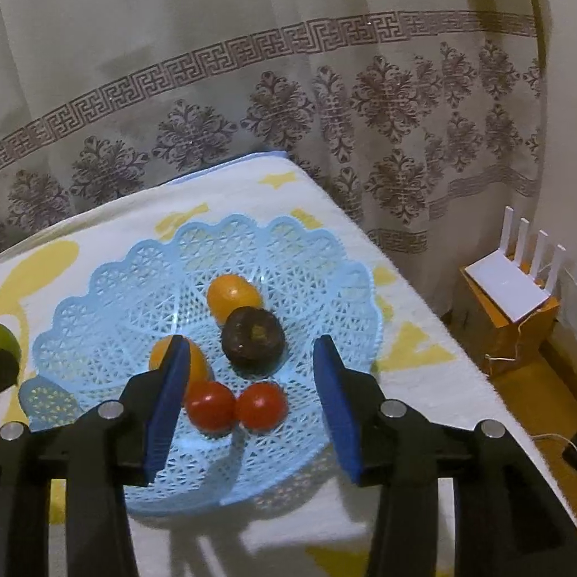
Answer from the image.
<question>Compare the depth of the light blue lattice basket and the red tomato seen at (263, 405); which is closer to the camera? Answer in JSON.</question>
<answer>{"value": "red tomato"}</answer>
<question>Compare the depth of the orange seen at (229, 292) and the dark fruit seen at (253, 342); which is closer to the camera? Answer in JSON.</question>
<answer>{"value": "dark fruit"}</answer>
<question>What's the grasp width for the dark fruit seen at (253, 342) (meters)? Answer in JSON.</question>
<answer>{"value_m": 0.04}</answer>
